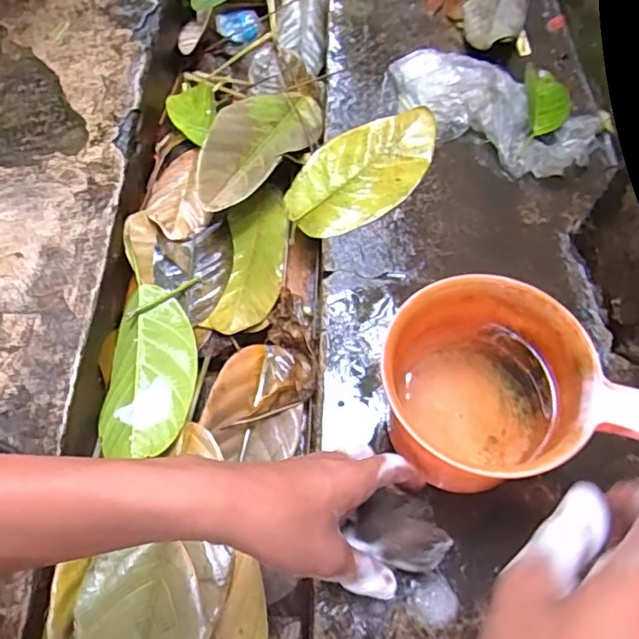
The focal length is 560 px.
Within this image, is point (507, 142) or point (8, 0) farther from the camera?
point (8, 0)

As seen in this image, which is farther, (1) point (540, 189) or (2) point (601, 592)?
(1) point (540, 189)

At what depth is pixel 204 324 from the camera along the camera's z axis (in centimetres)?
55.8

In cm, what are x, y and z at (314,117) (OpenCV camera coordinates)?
(-0.6, -25.2, 69.4)

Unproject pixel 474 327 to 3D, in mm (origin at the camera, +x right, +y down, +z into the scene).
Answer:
(120, 6, 431)

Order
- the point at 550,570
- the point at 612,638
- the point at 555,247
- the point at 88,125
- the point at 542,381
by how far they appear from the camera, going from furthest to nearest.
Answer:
the point at 88,125 → the point at 555,247 → the point at 542,381 → the point at 550,570 → the point at 612,638

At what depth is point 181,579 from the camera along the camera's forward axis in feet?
1.426

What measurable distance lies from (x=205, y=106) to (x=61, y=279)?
0.298m

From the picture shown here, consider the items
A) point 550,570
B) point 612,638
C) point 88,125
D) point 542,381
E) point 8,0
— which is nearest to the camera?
point 612,638

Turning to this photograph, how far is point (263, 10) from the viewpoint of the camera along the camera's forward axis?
2.653ft

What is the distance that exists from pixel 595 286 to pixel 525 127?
0.636ft

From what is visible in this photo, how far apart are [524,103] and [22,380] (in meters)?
0.568

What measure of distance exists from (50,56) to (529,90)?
55.8 cm

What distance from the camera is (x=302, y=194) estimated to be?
0.588 meters

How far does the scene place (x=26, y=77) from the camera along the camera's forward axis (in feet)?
2.144

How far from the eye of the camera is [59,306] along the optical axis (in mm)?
523

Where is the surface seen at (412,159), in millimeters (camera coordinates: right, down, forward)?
(101, -174, 601)

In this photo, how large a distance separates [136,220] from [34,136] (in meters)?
0.155

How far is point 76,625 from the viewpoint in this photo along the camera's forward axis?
1.387 ft

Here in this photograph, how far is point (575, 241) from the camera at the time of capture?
546mm

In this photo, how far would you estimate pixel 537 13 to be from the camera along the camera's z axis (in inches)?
27.69

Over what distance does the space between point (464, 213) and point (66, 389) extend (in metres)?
0.416

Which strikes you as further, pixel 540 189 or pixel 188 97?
pixel 188 97
